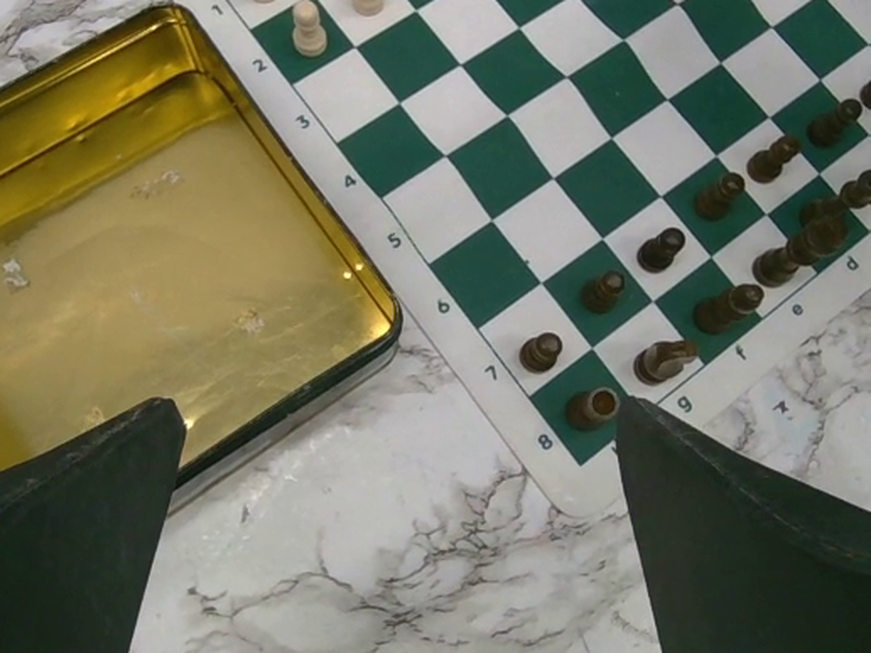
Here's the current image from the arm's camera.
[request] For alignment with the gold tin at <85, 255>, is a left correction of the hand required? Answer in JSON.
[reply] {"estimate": true}
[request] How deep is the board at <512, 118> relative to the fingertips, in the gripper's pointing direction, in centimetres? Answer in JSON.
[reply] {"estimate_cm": 21.8}
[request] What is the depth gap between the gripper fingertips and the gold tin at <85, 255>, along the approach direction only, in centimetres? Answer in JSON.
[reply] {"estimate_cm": 14.9}
